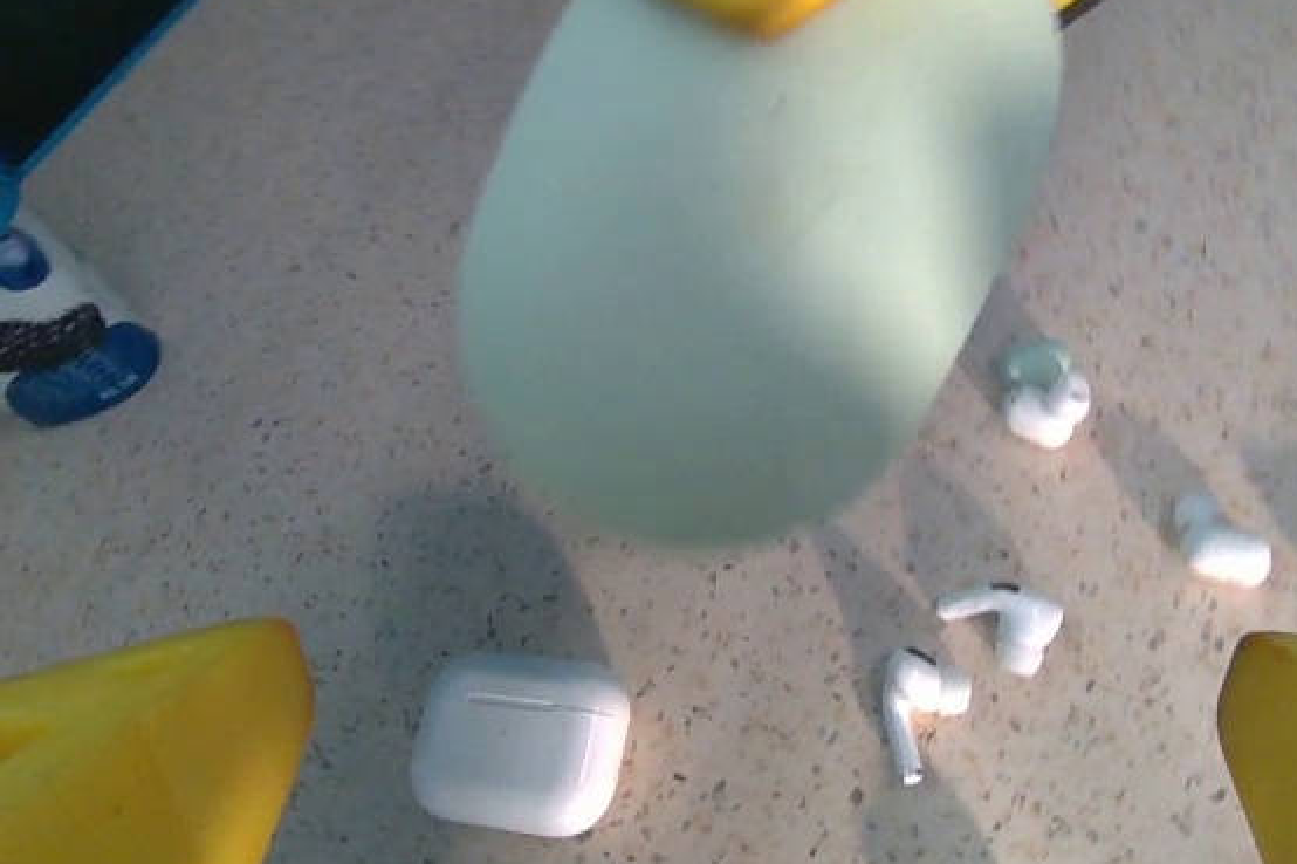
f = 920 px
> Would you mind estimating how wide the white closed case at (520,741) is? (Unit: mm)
Just about 57 mm.
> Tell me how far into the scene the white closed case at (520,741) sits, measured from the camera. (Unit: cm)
I'd estimate 23.9 cm.
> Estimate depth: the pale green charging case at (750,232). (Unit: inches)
Roughly 2.7 in from the viewpoint.
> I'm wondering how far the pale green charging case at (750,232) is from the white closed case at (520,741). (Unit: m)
I'd say 0.213 m.
